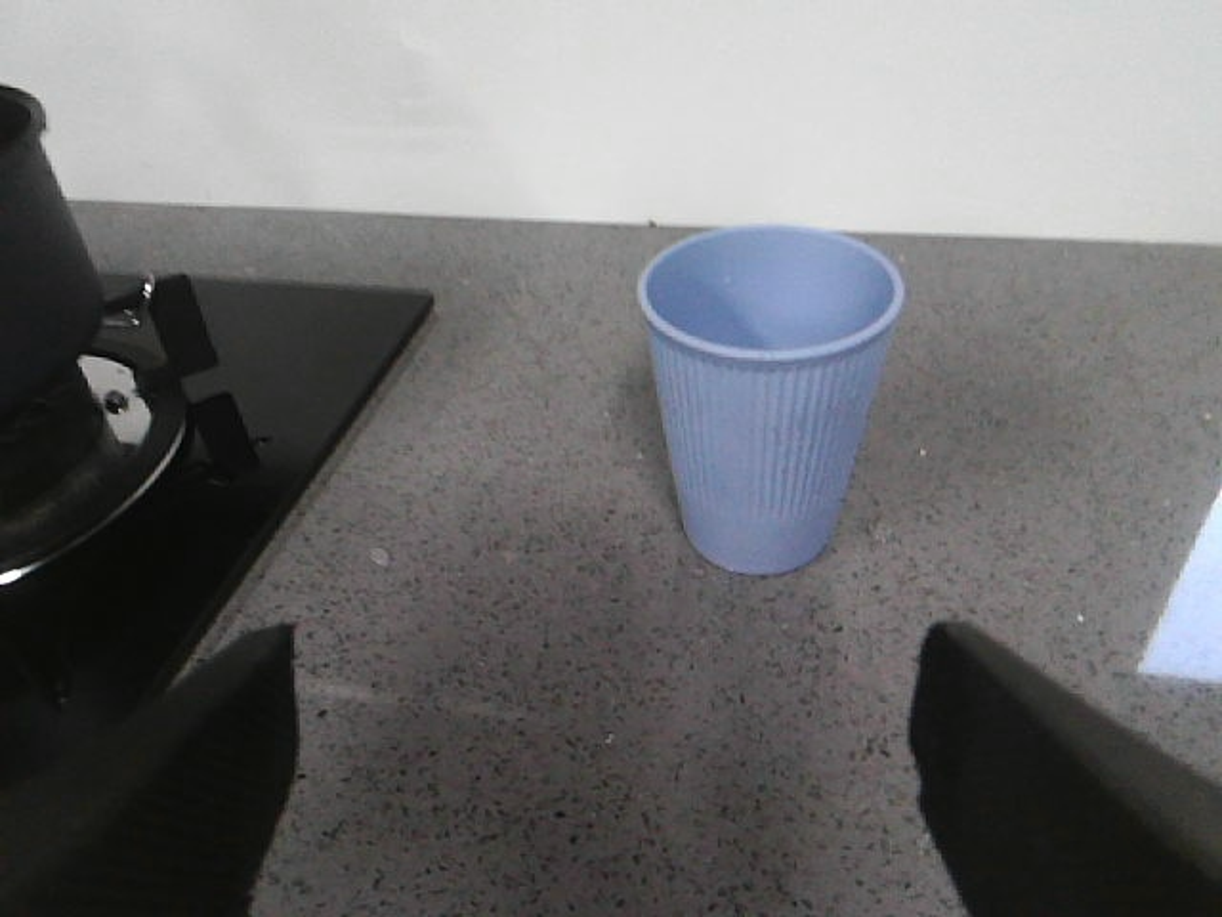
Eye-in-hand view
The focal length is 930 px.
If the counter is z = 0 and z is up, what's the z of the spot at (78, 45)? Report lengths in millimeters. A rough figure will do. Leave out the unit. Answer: 102
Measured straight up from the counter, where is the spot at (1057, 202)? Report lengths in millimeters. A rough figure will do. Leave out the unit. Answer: 20
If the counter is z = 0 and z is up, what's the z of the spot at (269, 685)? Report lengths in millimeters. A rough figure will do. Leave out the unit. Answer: 179
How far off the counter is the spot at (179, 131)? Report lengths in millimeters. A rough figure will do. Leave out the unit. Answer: 50
